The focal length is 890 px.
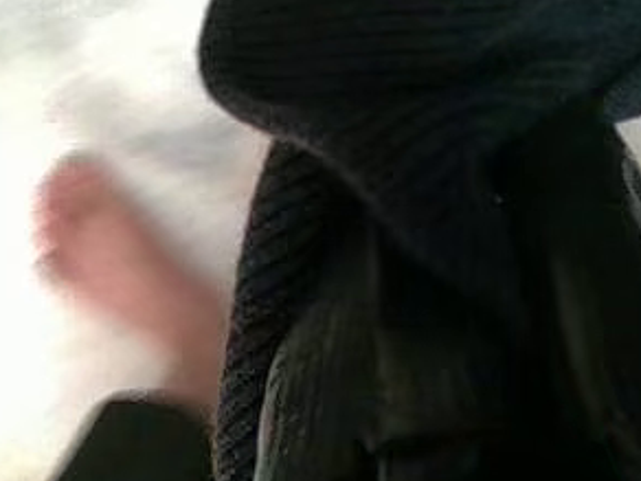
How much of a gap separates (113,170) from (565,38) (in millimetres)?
654

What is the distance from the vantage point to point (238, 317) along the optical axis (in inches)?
2.93

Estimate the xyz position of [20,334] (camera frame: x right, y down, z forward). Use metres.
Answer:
(-0.246, 0.077, 0.735)

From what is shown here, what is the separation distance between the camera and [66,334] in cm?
74.3

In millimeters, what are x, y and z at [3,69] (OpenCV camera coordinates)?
(-234, -126, 647)

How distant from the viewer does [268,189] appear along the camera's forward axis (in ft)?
0.232

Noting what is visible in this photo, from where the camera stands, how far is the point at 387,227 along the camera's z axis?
0.205 ft

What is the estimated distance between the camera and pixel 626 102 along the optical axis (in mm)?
81

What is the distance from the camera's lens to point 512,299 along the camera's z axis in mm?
60

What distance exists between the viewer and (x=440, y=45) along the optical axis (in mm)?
65

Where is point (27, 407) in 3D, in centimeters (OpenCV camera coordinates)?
(-24.9, 14.1, 76.3)

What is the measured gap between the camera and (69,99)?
66.7 cm

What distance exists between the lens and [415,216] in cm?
6.2
